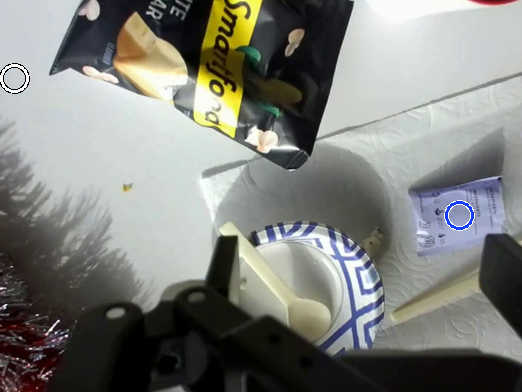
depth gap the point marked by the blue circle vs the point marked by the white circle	5 centimeters
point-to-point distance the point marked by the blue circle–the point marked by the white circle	34 centimeters
